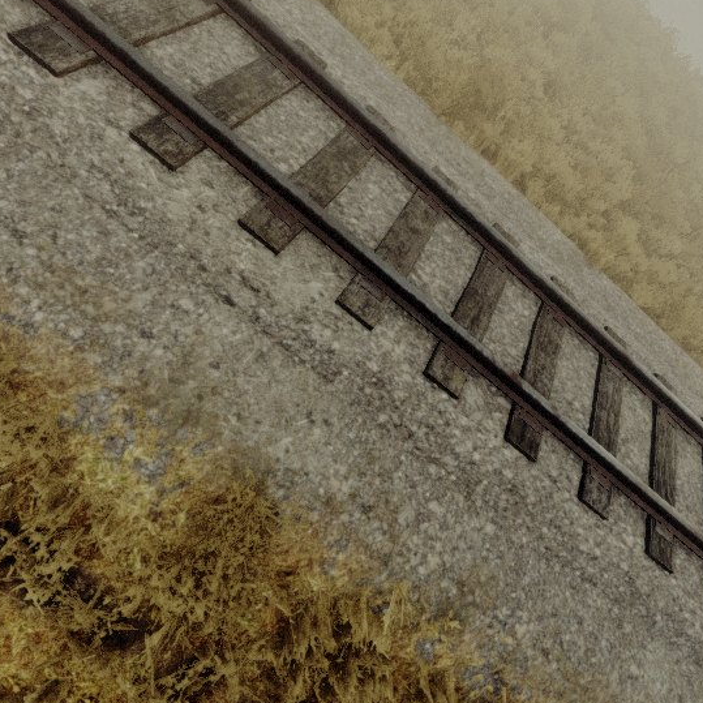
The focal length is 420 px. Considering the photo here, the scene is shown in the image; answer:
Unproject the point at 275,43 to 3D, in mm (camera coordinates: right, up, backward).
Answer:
(-751, 3063, -4288)

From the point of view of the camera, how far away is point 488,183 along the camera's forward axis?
573 cm

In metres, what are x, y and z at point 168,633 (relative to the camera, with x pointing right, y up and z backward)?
(-1.21, -1.88, -2.72)

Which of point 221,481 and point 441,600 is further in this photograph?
point 441,600

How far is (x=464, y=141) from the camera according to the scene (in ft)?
19.7

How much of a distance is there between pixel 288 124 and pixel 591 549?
4969 millimetres

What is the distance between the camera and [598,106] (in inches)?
369

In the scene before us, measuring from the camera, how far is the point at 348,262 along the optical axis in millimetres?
3686

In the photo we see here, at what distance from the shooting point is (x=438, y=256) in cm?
440

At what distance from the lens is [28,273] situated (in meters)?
2.69

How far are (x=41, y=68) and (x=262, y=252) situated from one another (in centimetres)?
200

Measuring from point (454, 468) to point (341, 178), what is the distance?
290 cm

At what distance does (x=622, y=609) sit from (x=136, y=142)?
589 centimetres

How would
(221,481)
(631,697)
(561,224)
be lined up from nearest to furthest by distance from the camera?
(221,481) → (631,697) → (561,224)

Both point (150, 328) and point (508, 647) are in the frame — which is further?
point (508, 647)

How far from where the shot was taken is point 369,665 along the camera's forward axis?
2.79 metres

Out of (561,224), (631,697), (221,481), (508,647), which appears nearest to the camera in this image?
(221,481)

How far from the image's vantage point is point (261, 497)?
9.40 ft

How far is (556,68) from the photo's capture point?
30.5 feet

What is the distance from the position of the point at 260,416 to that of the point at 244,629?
56.1 inches

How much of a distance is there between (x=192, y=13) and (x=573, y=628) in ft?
21.4

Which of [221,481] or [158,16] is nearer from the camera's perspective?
[221,481]

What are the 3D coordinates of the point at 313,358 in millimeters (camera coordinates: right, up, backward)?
(-301, -57, -3351)
